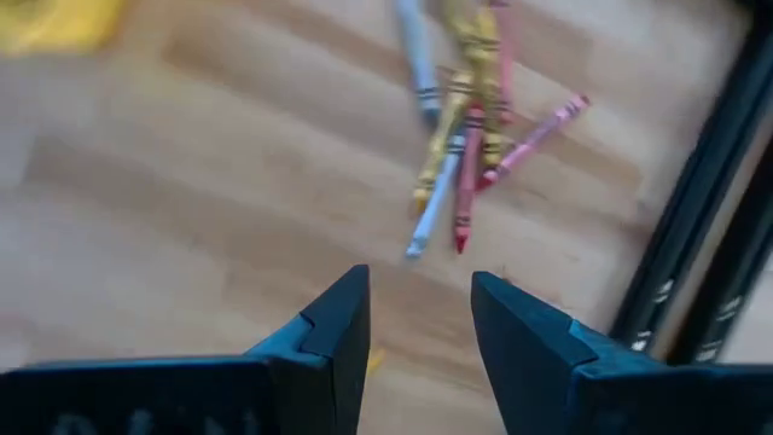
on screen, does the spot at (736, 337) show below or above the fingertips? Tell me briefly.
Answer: The spot at (736, 337) appears below the fingertips in the picture.
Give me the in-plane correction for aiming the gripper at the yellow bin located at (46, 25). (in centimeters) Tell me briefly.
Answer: 14.9 cm left and 7.3 cm up.
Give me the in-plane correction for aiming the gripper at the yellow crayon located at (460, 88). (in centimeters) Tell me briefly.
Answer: 3.0 cm right and 4.5 cm up.
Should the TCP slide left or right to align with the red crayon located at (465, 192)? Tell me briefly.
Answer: My answer: right.
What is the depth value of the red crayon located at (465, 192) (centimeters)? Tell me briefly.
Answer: That's 24.5 cm.
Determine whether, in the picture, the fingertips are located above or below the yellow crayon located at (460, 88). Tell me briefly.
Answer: In the picture, the fingertips are below the yellow crayon located at (460, 88).
